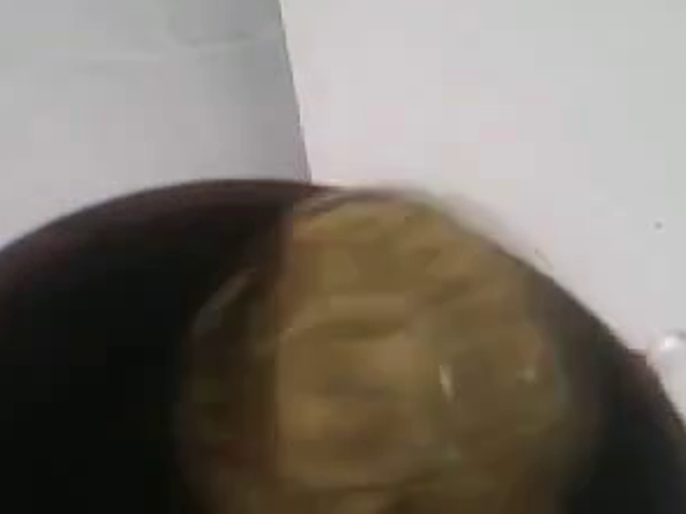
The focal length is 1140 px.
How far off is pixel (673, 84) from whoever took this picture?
Roughly 43 cm
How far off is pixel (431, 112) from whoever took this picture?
Roughly 60 cm
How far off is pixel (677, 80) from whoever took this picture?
Roughly 42 cm
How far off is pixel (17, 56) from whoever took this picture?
Roughly 62 cm
